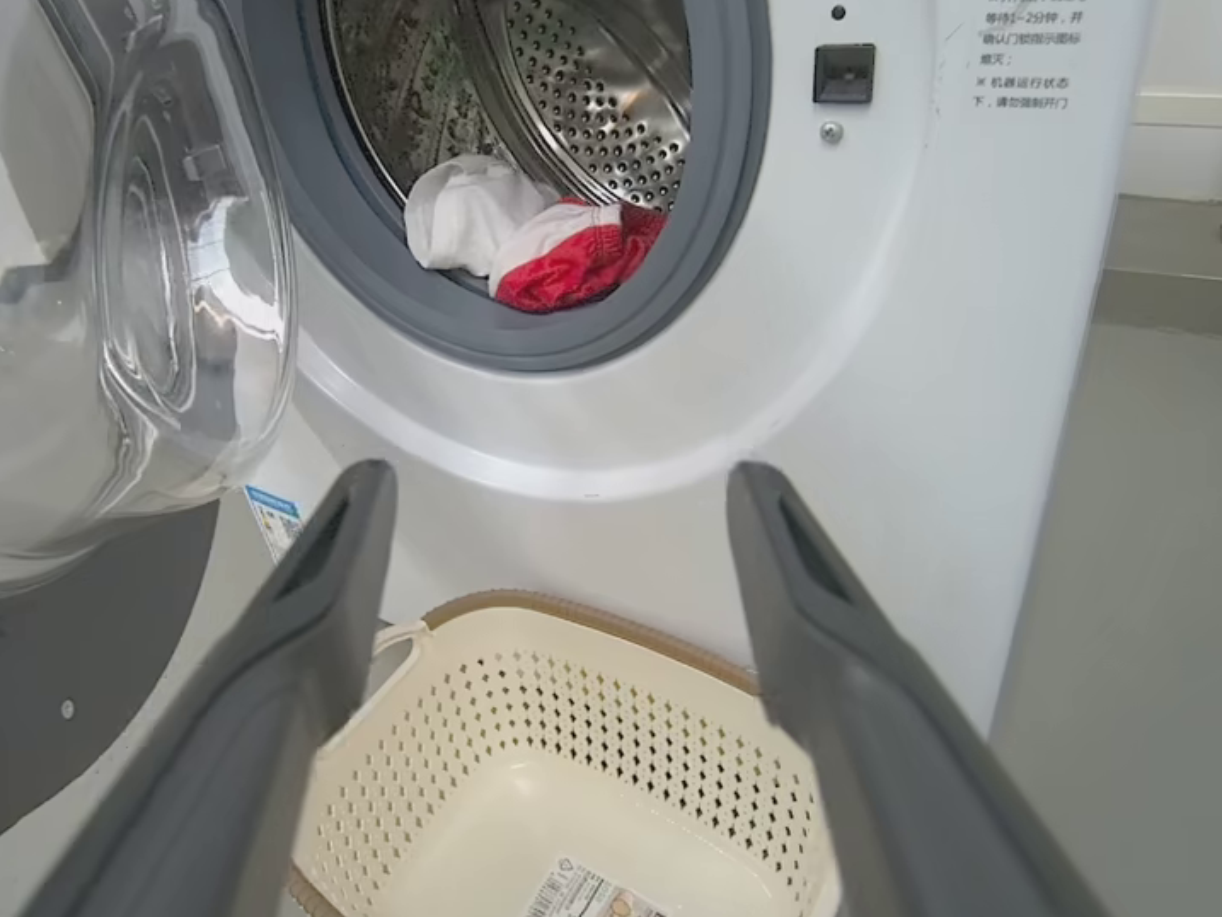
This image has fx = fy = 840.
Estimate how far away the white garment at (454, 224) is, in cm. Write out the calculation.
Actual span ≈ 9.5 cm
Opposite edges: (421, 265), (507, 162)
Span in the image = √((507 - 421)² + (265 - 162)²) = 134 px
Depth = focal length × actual span / span in the image = 840 × 9.5 / 134 = 59.6 cm
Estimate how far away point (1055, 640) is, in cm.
65.3
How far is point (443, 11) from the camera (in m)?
0.79
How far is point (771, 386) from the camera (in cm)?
40.6
